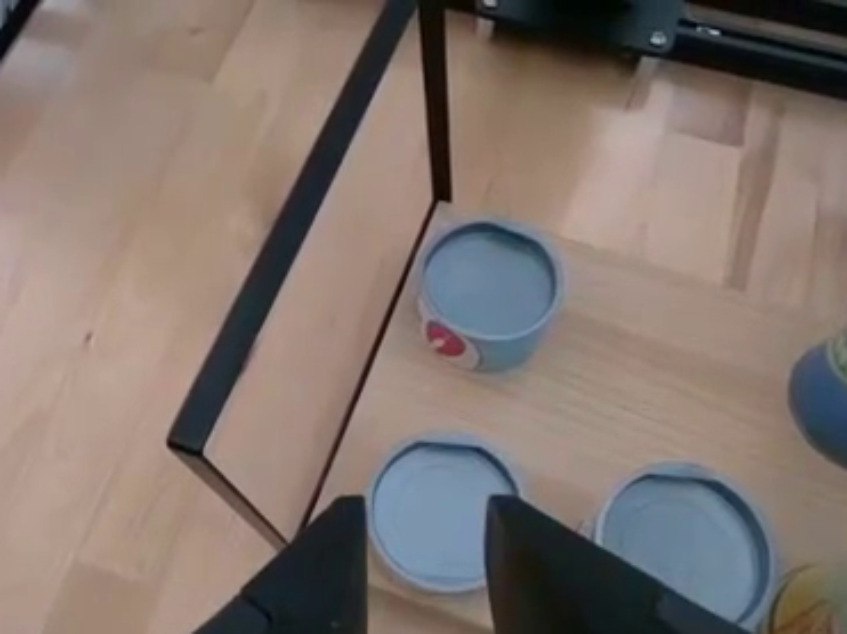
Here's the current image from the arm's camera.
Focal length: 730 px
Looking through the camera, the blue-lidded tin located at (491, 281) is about 0.332 metres away.
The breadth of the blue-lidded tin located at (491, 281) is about 0.062 metres.
